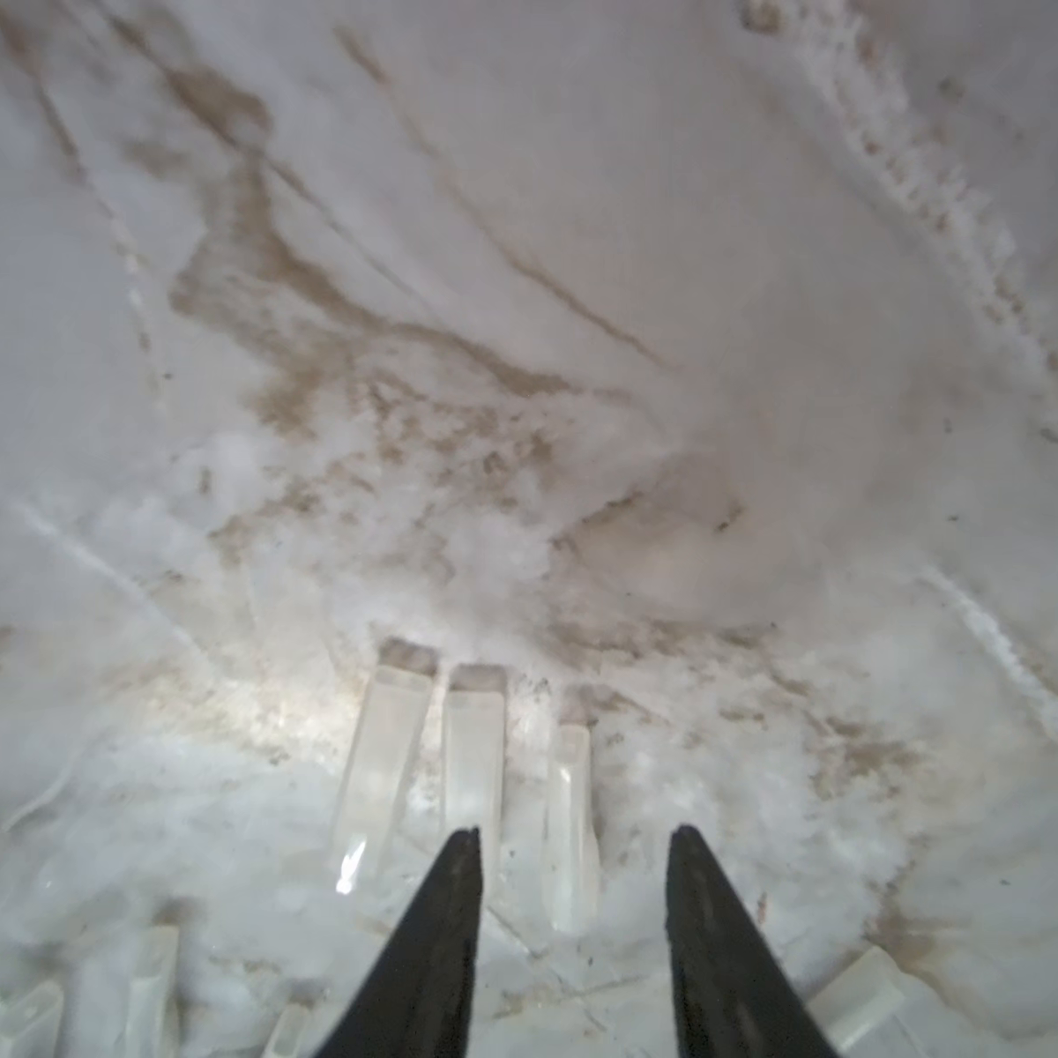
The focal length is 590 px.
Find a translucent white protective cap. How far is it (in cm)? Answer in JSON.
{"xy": [398, 692], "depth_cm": 11.4}
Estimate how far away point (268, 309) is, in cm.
9.1
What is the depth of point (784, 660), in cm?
11.7
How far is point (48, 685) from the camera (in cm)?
11.0
